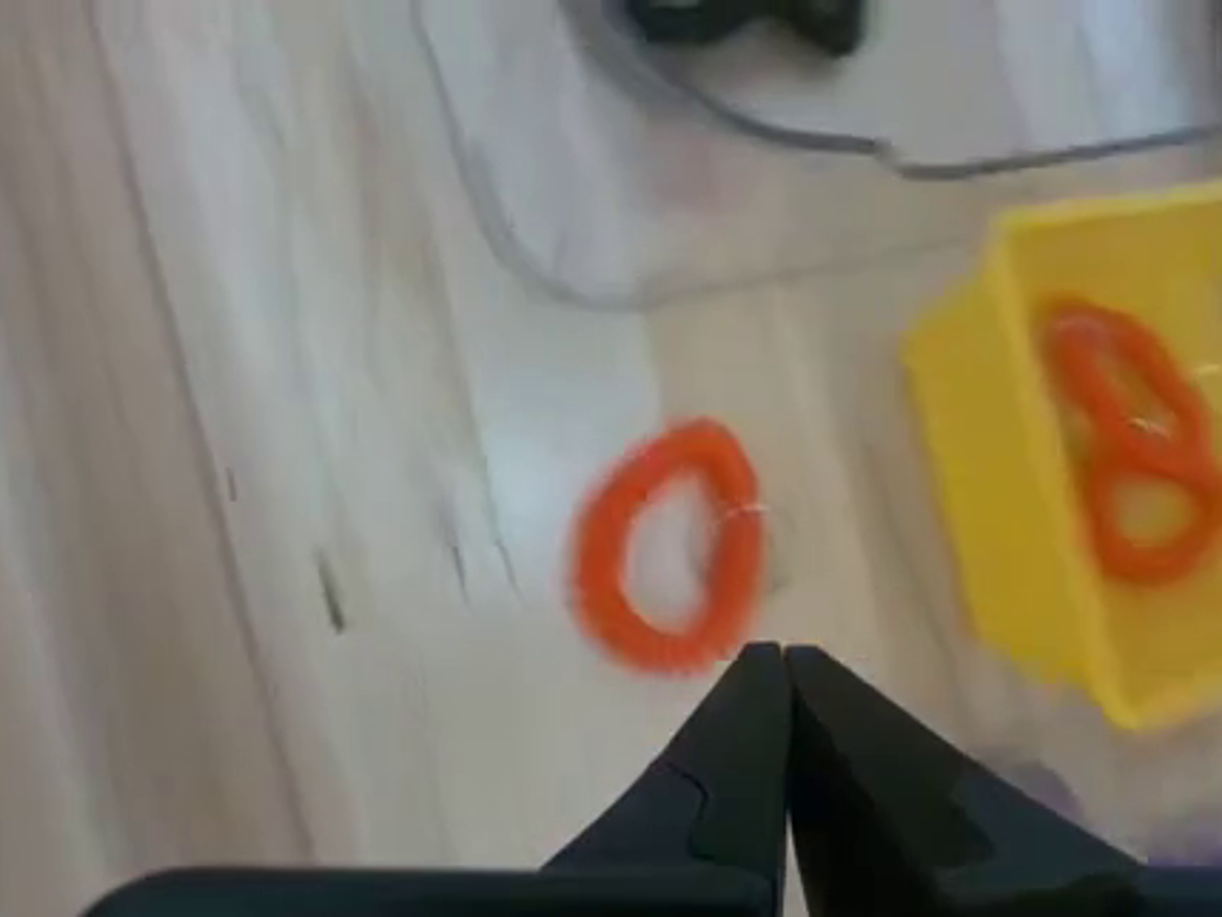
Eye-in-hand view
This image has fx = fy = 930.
How wide is the orange spring keychain at x=696, y=451, so I know how far to open the claw? Answer: ~4.3 centimetres
Longest visible extent of the red-orange keychain at x=1100, y=343? Answer: ~7.7 centimetres
Can you measure the red-orange keychain at x=1100, y=343 to the orange spring keychain at x=696, y=451? Answer: ~12.1 centimetres
